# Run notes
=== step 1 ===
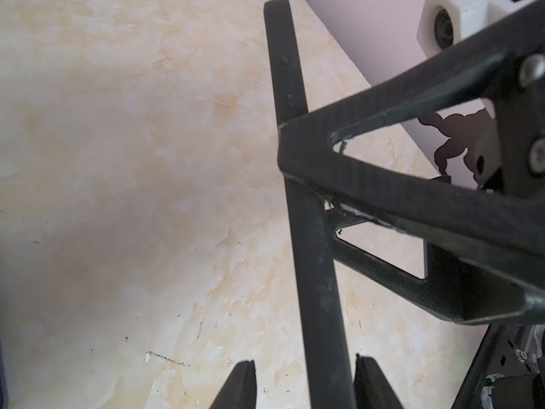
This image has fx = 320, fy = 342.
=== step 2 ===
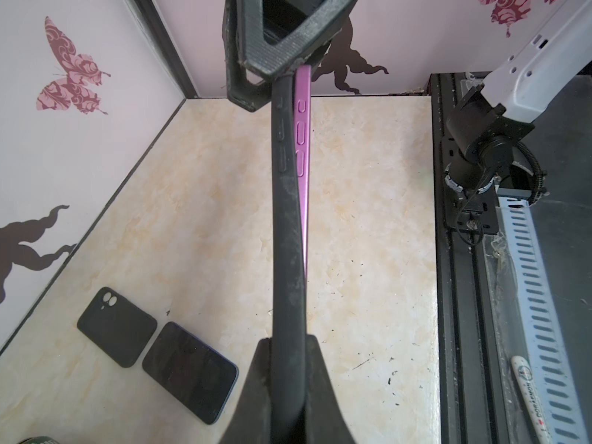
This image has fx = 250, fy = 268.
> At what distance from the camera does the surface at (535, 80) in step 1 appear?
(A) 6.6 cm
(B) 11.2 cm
A
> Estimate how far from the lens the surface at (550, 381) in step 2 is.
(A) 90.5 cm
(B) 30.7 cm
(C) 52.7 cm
B
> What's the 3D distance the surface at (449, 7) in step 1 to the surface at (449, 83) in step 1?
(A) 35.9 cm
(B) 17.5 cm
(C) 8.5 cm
C
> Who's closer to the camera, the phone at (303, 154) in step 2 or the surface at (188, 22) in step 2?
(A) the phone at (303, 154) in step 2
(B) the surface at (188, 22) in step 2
A
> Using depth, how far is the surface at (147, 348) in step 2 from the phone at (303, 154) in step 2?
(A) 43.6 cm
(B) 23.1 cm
A
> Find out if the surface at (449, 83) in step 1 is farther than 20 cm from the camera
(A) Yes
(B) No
B
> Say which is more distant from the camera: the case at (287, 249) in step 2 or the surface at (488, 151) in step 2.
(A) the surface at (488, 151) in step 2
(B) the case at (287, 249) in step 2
A
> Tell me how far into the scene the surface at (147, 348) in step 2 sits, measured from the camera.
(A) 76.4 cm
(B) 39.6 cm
B
